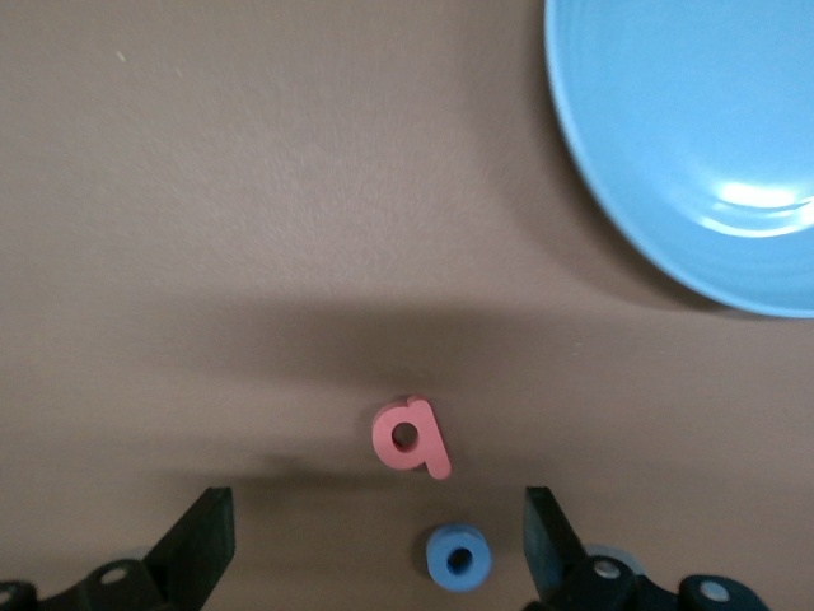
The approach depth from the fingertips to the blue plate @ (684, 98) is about 3 cm.
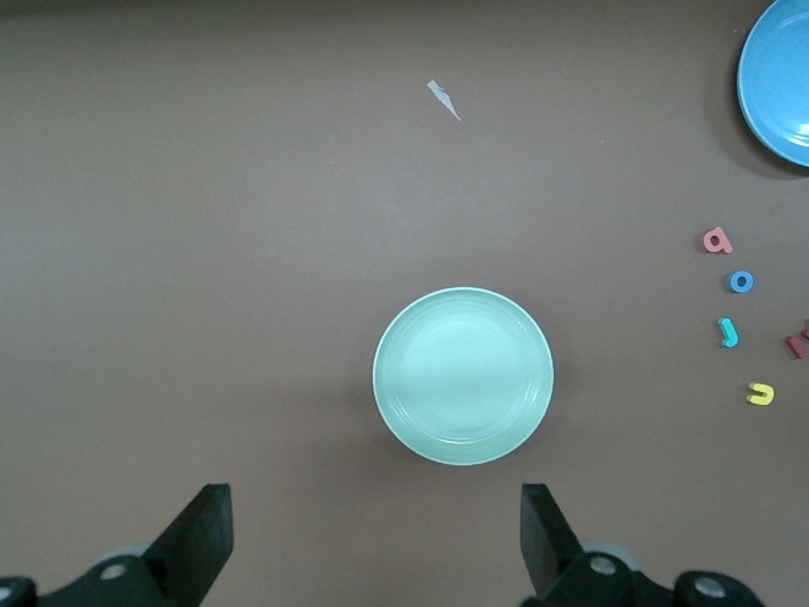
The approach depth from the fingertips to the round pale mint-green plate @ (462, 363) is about 39 cm.
